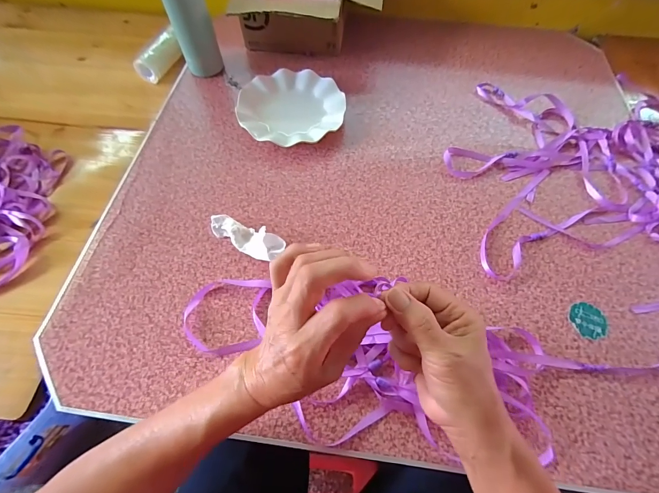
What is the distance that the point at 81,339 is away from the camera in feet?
1.28

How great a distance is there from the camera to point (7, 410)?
1.246ft

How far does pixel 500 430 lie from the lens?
0.23 metres

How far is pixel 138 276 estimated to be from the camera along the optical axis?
1.400 feet

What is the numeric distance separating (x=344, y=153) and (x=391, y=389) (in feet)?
1.18

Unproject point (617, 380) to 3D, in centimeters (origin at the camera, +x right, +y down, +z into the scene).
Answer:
(32.7, 15.2, 37.0)

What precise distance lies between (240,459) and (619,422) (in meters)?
0.44

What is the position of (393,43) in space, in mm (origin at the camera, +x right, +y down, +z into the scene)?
(132, -419, 664)

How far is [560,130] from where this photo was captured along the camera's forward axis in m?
0.56

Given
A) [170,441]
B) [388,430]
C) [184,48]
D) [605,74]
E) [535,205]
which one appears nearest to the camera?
[170,441]

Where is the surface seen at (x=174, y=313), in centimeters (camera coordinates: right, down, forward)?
(-19.3, 8.3, 40.5)

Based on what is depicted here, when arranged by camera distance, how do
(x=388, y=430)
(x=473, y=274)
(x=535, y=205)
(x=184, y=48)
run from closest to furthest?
1. (x=388, y=430)
2. (x=473, y=274)
3. (x=535, y=205)
4. (x=184, y=48)

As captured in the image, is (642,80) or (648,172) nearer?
(648,172)

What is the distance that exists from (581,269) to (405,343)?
325mm

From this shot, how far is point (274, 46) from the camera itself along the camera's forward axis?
0.63 metres

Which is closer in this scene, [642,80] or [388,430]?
[388,430]

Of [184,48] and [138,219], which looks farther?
[184,48]

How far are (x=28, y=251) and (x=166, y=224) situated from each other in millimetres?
196

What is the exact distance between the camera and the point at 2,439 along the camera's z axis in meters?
0.84

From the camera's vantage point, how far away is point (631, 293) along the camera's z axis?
1.377 ft

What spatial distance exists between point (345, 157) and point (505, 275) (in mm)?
293

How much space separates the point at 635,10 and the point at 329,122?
0.68 m

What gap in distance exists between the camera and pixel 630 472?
1.079ft
